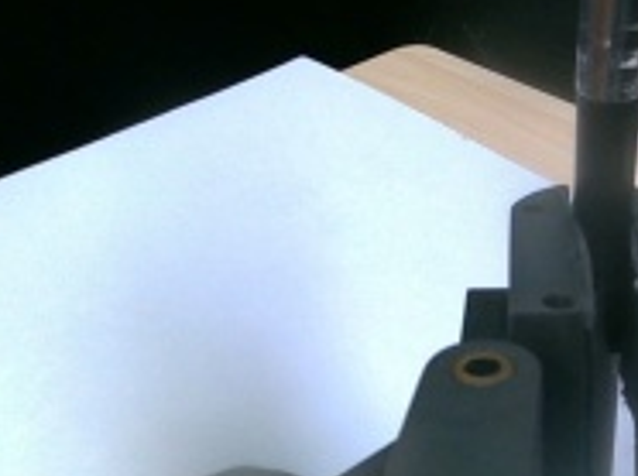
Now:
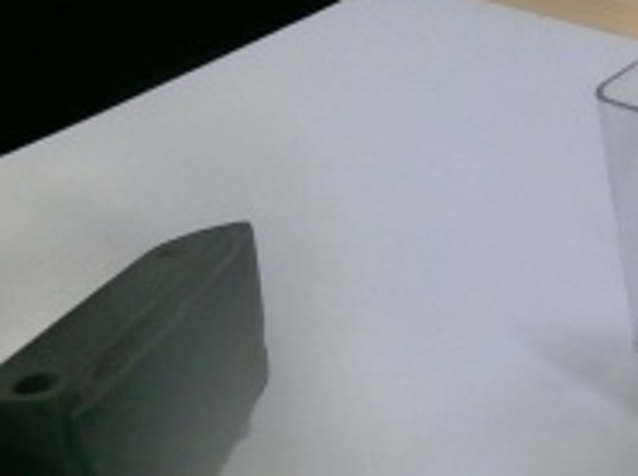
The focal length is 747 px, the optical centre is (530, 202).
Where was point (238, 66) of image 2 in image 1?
[112, 157]
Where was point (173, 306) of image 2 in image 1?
on the gripper
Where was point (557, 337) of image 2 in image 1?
out of view
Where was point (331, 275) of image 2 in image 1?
out of view
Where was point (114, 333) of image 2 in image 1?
on the gripper
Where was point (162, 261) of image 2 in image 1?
on the gripper
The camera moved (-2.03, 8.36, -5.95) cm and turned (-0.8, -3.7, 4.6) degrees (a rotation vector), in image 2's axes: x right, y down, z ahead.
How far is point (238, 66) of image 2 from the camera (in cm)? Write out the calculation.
Same point in image 1: (112, 157)
Lens distortion: small
With the camera's turn undone = (112, 157) rotated by (0.8, 3.7, -4.6) degrees = (170, 179)
Shift in y = 179 − 66 = 113 px
Pixels from centre = 179 − 202 = -23 px
Depth = (focal length × move down − pixels from centre × move ahead) ÷ shift = (747 × 8.36 − (-23) × (-5.95)) ÷ 113 = (6244.92 − 136.85) ÷ 113 = 6108.07 ÷ 113 = 54.1 cm
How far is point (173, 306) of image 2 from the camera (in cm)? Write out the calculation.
Same point in image 1: it moves with the camera, so can't triangulate
Estimated depth ≈ 6.6 cm
